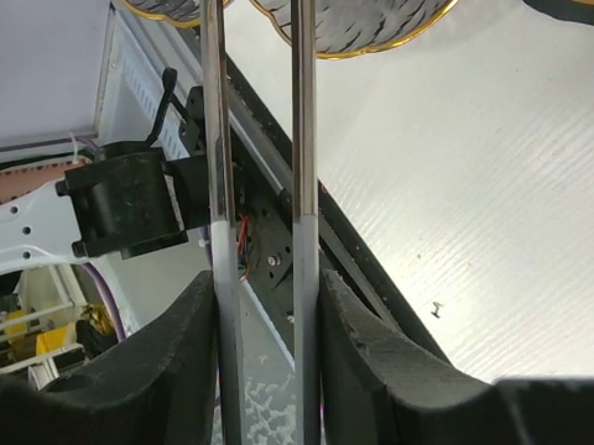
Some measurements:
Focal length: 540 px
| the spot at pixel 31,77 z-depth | 65.3 centimeters. |
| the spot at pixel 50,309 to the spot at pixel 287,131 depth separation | 301.8 centimeters. |
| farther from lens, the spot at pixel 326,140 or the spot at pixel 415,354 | The spot at pixel 326,140. |
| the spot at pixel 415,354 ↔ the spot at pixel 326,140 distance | 31.4 centimeters. |
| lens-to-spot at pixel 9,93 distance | 65.3 centimeters. |
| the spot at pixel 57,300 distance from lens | 344.8 centimeters. |
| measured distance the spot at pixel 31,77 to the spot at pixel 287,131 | 41.4 centimeters. |
